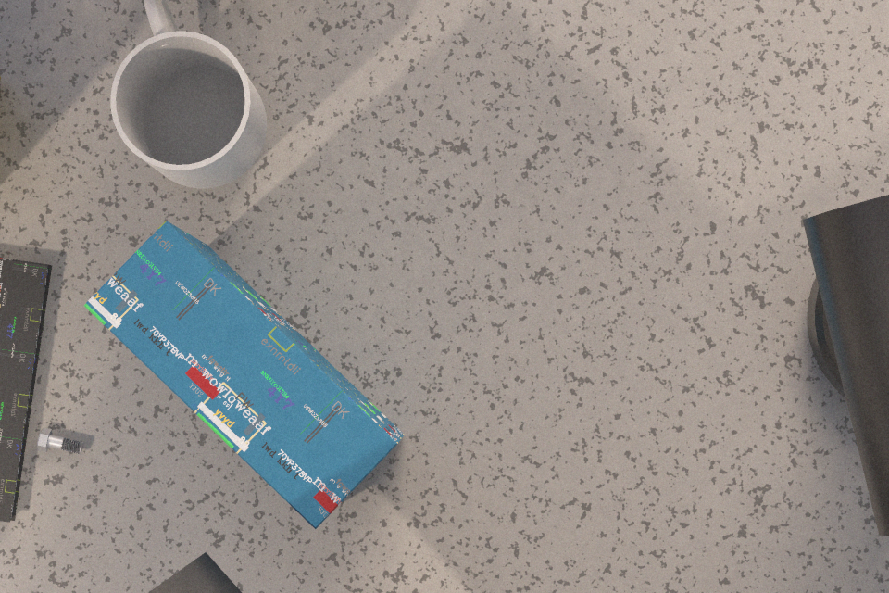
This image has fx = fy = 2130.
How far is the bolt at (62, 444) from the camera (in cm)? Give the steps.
Real size: about 2.7 cm
Opposite edges: (38, 438), (82, 449)
Apparent size = sqrt((82 - 38)^2 + (449 - 438)^2) = 45 px
Depth = focal length * real size / apparent size = 2130 * 2.7 / 45 = 127.8 cm
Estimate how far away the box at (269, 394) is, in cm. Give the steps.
Real size: about 16.4 cm
Opposite edges: (128, 258), (359, 482)
Apparent size = sqrt((359 - 128)^2 + (482 - 258)^2) = 322 px
Depth = focal length * real size / apparent size = 2130 * 16.4 / 322 = 108.5 cm
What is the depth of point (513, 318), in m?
1.286
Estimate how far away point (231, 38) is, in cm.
129.2
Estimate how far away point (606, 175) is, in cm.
128.9
